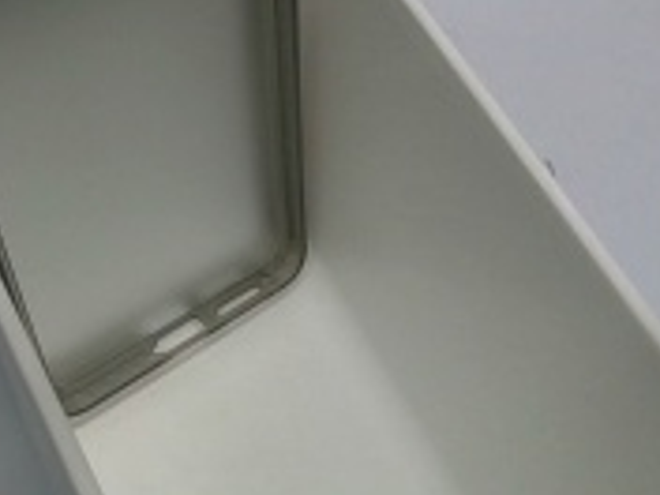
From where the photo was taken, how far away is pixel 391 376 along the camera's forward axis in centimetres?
21.9

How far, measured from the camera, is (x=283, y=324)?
8.78 inches

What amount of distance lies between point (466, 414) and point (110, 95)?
0.361 ft

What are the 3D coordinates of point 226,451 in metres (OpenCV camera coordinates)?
(-0.026, 0.050, 0.205)

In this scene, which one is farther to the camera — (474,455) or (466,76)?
(474,455)

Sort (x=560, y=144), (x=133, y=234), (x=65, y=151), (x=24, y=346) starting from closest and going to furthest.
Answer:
(x=24, y=346) < (x=65, y=151) < (x=133, y=234) < (x=560, y=144)

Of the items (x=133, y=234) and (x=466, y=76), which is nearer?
(x=466, y=76)

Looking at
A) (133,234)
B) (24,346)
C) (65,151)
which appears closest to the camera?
(24,346)

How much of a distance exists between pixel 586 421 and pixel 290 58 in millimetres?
97

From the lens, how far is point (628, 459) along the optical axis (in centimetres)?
15.9

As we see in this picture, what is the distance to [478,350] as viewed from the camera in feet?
0.605

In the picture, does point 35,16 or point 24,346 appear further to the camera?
point 35,16

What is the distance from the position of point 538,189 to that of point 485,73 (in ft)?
0.484

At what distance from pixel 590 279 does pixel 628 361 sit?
0.015m

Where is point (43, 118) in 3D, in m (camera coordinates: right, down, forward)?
(-0.056, -0.025, 0.153)

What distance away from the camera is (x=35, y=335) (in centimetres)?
18.1

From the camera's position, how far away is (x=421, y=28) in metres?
0.159

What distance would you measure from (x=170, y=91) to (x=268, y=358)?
0.260 ft

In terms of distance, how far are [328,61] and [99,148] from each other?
5.6 cm

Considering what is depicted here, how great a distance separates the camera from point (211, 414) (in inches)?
8.18

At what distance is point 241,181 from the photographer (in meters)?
0.206

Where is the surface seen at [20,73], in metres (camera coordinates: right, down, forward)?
(-0.058, -0.032, 0.144)

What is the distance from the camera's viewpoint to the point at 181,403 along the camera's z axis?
20.7cm
